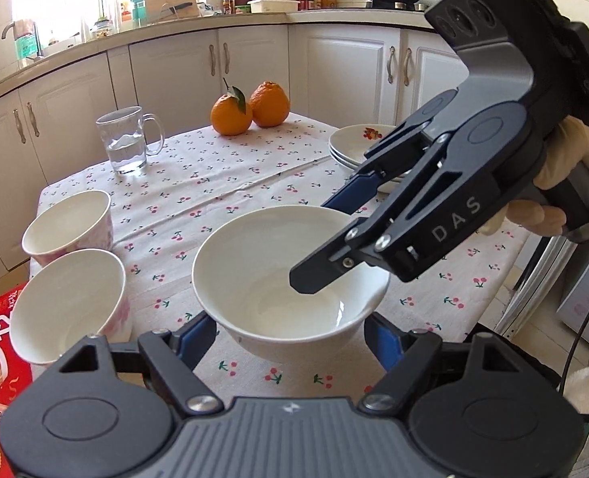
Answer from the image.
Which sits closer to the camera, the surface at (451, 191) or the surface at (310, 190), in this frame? Going with the surface at (451, 191).
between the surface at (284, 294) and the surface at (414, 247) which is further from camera The surface at (284, 294), I'd say.
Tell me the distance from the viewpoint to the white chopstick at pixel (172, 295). I can't answer that: there isn't a white chopstick in the photo.
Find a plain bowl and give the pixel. (254, 256)
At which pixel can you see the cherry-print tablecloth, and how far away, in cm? (214, 183), 38.3 centimeters
